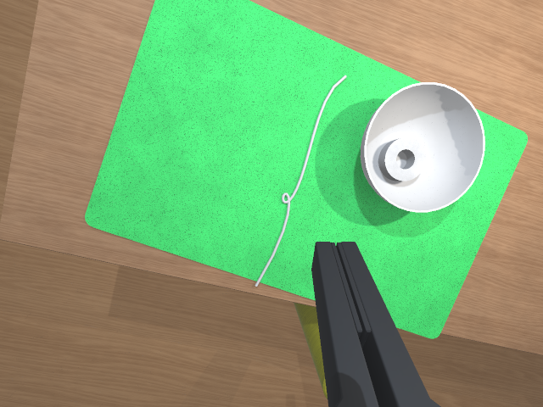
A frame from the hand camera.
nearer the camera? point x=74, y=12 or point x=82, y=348 point x=74, y=12
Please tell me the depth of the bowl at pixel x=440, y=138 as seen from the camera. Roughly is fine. 38 centimeters
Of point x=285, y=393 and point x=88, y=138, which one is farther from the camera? point x=285, y=393
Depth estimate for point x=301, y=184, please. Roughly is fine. 38 centimeters
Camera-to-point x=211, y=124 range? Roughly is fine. 36 centimeters
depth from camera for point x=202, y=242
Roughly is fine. 38 centimeters
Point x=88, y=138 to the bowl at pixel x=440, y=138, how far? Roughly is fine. 57 centimeters
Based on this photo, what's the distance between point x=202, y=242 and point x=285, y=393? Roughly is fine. 116 centimeters
